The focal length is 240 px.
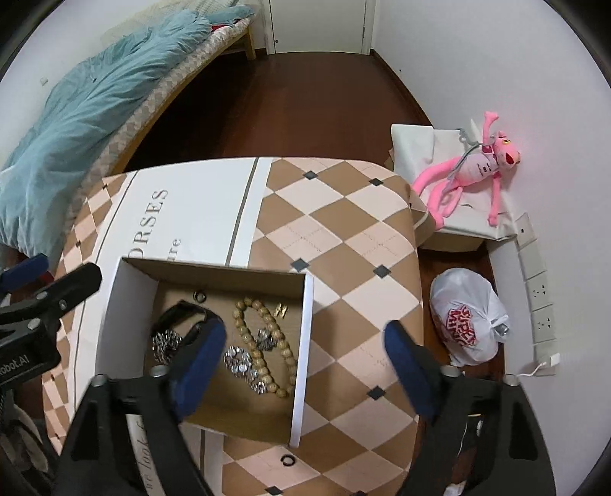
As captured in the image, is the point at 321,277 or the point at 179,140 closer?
the point at 321,277

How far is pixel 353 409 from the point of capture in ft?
0.587

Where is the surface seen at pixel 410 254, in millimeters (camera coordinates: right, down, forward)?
(116, -5, 236)

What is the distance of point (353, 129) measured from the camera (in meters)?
0.985

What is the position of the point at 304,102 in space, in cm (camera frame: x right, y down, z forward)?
(0.4, -86.5, 109.2)

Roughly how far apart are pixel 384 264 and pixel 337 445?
0.187 metres

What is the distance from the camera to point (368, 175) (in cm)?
28.2

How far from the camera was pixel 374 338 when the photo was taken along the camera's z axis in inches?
8.07

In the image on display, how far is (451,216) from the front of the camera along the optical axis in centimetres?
53.8

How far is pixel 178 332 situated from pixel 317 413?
157 millimetres

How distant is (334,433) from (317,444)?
0.019 meters

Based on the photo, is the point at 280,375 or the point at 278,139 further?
the point at 278,139

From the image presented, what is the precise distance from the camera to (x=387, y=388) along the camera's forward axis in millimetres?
185

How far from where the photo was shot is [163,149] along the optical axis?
0.986 meters

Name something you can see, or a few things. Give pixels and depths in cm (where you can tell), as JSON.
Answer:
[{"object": "open cardboard box", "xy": [306, 317], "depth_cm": 14.6}, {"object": "white bag", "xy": [466, 321], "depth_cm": 44.6}, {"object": "pink plush toy", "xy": [470, 172], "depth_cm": 52.1}, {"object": "small dark ring", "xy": [199, 296]}, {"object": "wooden bead bracelet", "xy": [264, 343]}, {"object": "black ring", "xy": [287, 461]}]

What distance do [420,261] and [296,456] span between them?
26.56 inches

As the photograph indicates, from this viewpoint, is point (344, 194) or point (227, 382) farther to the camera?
point (344, 194)

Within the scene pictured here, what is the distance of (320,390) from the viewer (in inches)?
7.43
